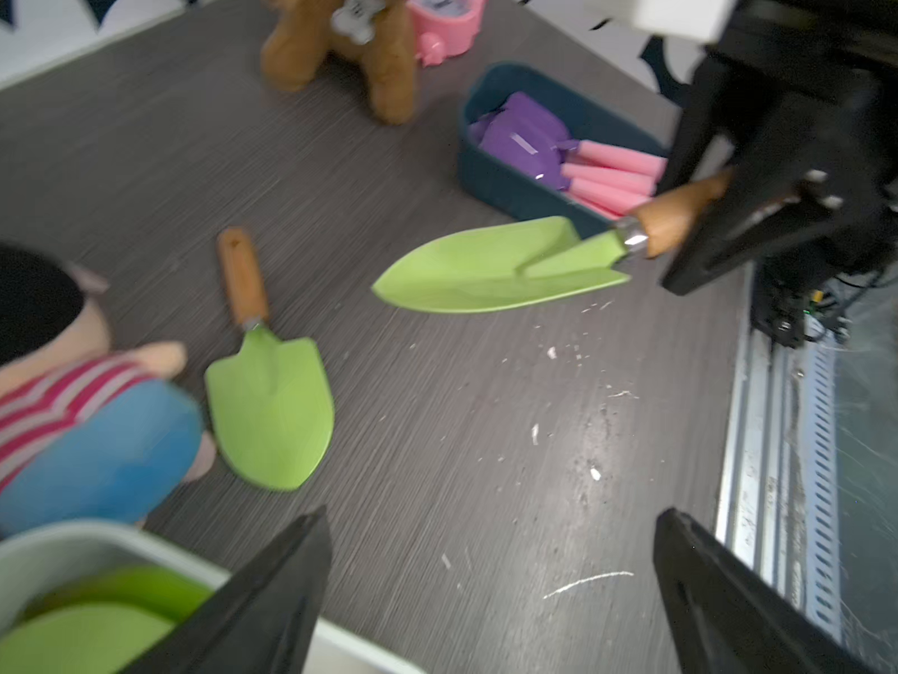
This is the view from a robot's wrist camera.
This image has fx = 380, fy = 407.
(1) How far is it, along the gripper's heading, from the fingertips to the wooden handle seen at (245, 286)?
A: 9 cm
B: 13 cm
C: 20 cm
Solution: C
(2) Say whether the wooden handle seen at (245, 286) is left of the gripper.
A: Yes
B: No
Solution: A
